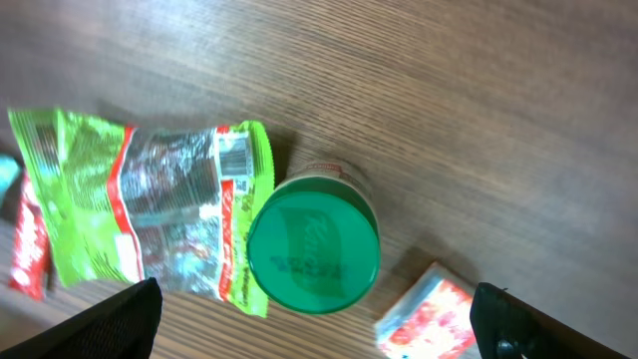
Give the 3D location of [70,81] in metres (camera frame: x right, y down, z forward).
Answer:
(-0.184, -0.073, 0.240)

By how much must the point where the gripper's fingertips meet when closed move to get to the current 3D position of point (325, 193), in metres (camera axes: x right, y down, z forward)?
(0.005, -0.028, 0.056)

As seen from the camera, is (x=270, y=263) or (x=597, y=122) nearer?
(x=270, y=263)

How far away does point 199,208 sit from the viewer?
229mm

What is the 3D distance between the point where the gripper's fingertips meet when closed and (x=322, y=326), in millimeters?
190

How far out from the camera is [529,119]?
8.15 inches

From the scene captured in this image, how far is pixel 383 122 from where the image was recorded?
8.63 inches

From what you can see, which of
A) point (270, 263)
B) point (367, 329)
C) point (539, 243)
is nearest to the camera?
point (270, 263)

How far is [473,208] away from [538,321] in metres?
0.169

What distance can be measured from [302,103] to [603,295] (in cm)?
25.3

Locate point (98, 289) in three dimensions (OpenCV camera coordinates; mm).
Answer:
(-193, 99, 284)

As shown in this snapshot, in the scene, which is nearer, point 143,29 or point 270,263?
point 270,263

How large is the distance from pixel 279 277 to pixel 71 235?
18.8 centimetres

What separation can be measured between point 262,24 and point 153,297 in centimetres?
18.4

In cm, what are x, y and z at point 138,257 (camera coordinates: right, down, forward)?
(-13.3, 5.9, 24.0)

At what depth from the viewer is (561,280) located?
0.229 meters

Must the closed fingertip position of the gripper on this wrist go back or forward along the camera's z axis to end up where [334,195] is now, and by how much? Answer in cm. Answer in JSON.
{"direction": "forward", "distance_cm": 5.5}

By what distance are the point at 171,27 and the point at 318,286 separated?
19.7 cm

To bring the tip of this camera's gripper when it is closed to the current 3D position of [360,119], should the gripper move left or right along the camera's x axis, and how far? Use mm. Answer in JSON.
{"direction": "right", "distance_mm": 30}

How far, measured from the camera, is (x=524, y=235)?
0.225m

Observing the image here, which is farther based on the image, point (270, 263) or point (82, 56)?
point (82, 56)

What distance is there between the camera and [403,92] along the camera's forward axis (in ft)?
0.699

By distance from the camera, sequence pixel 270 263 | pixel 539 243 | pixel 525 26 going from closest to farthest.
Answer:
pixel 270 263 → pixel 525 26 → pixel 539 243

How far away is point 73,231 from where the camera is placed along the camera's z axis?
24.2 centimetres

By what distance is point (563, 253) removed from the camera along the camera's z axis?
0.735ft

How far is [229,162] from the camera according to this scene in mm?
212

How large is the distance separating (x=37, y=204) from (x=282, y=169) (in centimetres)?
20.3
